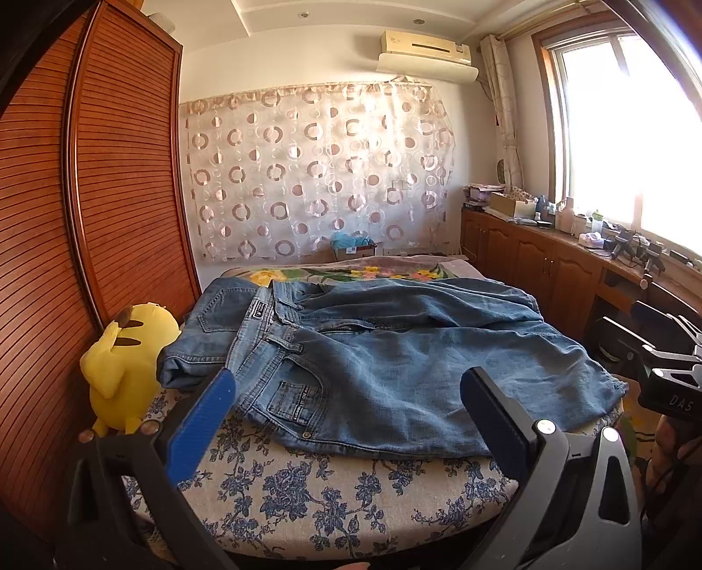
Distance (pixel (123, 353), pixel (177, 203)) (centimetres) = 86.2
Distance (pixel (210, 500), pixel (348, 192)) (centimetres) = 215.7
Distance (pixel (472, 330), pixel (359, 503)) (centimetres) = 30.6
closest between pixel (123, 353) and pixel (359, 503) = pixel (359, 503)
